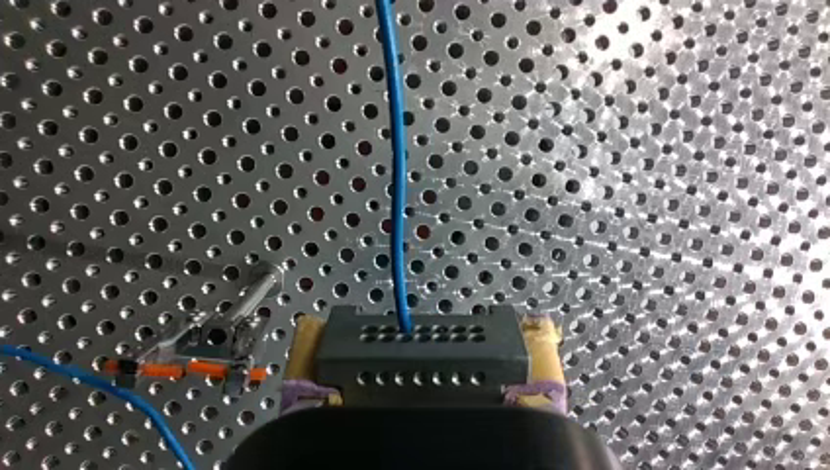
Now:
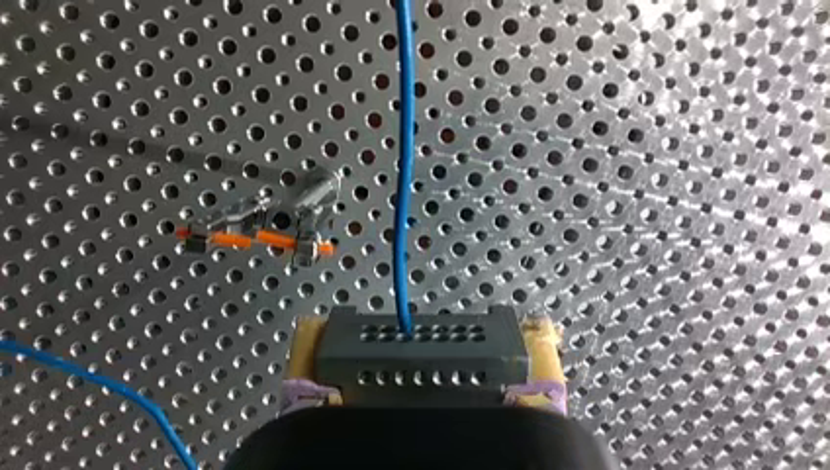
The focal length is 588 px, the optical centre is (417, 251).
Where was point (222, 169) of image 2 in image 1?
[163, 267]
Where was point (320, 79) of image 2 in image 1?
[261, 177]
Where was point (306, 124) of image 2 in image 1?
[248, 220]
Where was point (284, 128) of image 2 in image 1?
[227, 225]
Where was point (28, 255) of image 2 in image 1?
out of view
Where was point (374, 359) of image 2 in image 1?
on the gripper
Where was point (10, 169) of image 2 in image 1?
out of view
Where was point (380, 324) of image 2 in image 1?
on the gripper
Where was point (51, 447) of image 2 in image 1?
out of view
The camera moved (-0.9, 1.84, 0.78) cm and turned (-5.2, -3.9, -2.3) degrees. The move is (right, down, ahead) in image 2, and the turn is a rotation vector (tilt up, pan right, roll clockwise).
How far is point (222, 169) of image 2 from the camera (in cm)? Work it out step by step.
In image 1: (163, 267)
Lens distortion: small
With the camera's turn undone = (163, 267) rotated by (5.2, 3.9, 2.3) degrees = (209, 205)
Shift in y = 205 - 169 = 36 px
Pixels from centre = 205 - 251 = -46 px
Depth = (focal length × move down - pixels from centre × move ahead) / shift = (588 × 1.84 - (-46) × 0.78) / 36 = (1081.92 - (-35.88)) / 36 = 1117.8 / 36 = 31.0 cm
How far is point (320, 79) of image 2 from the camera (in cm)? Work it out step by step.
In image 1: (261, 177)
Lens distortion: small
With the camera's turn undone = (261, 177) rotated by (5.2, 3.9, 2.3) degrees = (305, 118)
Shift in y = 118 - 79 = 39 px
Pixels from centre = 118 - 251 = -133 px
Depth = (focal length × move down - pixels from centre × move ahead) / shift = (588 × 1.84 - (-133) × 0.78) / 39 = (1081.92 - (-103.74)) / 39 = 1185.66 / 39 = 30.4 cm
